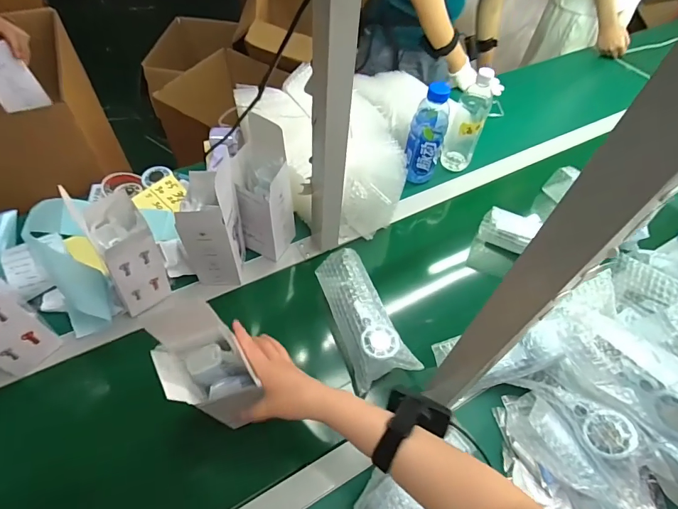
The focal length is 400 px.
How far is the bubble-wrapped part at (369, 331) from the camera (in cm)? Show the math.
Endpoints: (331, 253), (387, 373)
Actual size ≈ 20.8 cm
Size in the image = √((387 - 331)² + (373 - 253)²) = 132 px
Depth = focal length × actual size / size in the image = 400 × 20.8 / 132 = 63.0 cm
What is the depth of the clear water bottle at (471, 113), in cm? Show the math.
Endpoints: (490, 67), (449, 171)
Actual size ≈ 23.8 cm
Size in the image = √((490 - 449)² + (171 - 67)²) = 112 px
Depth = focal length × actual size / size in the image = 400 × 23.8 / 112 = 85.0 cm
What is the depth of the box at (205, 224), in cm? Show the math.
Endpoints: (223, 146), (208, 285)
Actual size ≈ 21.8 cm
Size in the image = √((223 - 208)² + (285 - 146)²) = 140 px
Depth = focal length × actual size / size in the image = 400 × 21.8 / 140 = 62.3 cm
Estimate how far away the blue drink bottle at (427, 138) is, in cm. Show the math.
Endpoints: (441, 81), (412, 183)
Actual size ≈ 21.7 cm
Size in the image = √((441 - 412)² + (183 - 81)²) = 106 px
Depth = focal length × actual size / size in the image = 400 × 21.7 / 106 = 81.9 cm
